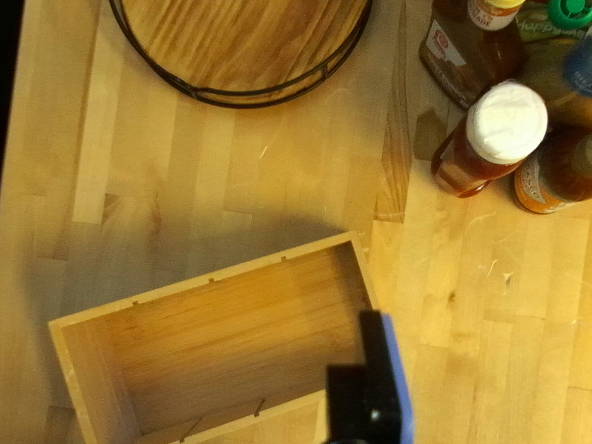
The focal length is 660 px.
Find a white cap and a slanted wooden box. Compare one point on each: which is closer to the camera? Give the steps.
White cap: at (507, 114), depth ≈ 46.5 cm
Slanted wooden box: at (192, 358), depth ≈ 61.4 cm
Compare the depths: 46.5 < 61.4
Answer: white cap
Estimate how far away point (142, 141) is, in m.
0.624
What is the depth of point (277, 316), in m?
0.611
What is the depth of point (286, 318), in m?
0.610
